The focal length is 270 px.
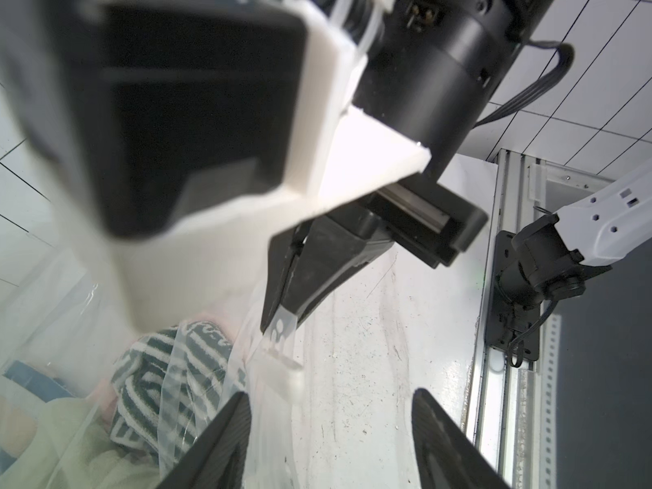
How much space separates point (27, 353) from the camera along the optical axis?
377 mm

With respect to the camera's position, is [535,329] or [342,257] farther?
[535,329]

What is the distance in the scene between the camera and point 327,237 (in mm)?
106

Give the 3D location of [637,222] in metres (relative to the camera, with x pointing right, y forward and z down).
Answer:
(0.295, 0.271, -0.020)

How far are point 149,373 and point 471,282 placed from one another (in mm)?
494

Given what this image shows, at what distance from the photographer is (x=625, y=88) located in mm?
452

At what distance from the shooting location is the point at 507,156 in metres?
0.578

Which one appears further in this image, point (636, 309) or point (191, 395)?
point (636, 309)

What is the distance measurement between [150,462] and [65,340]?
21.2cm

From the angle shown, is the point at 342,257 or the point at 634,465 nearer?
the point at 342,257

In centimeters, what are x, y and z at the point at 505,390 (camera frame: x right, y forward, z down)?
(24.2, 38.0, 18.5)

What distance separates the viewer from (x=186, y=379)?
0.365 metres

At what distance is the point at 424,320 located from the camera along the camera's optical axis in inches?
16.56

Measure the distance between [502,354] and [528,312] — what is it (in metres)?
0.073

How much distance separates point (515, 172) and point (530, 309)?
0.277m

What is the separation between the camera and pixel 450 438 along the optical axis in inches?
2.80

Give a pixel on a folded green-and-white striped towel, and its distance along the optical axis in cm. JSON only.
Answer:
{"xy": [168, 364], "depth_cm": 37.2}

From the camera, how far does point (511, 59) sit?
10.3 centimetres
